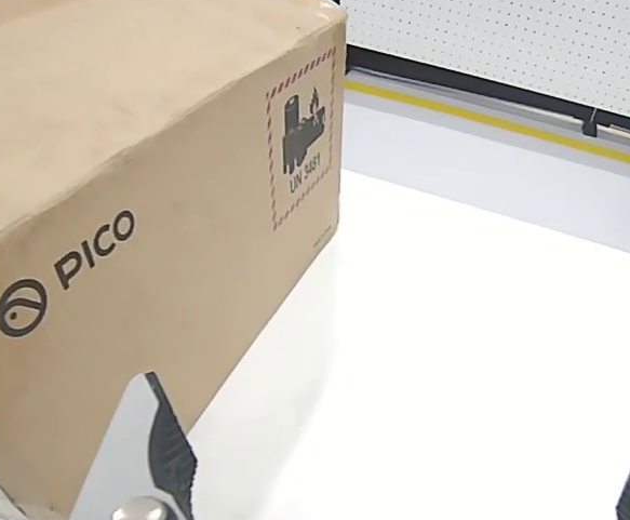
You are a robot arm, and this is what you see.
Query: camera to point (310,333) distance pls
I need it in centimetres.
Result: 36 centimetres
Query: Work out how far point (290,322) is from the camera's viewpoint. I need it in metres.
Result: 0.37 metres
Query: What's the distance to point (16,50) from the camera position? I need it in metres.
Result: 0.24 metres
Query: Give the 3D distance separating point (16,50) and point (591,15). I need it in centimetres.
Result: 232 centimetres
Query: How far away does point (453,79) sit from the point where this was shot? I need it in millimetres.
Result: 2403 millimetres
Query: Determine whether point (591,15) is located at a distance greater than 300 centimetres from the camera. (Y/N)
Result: N
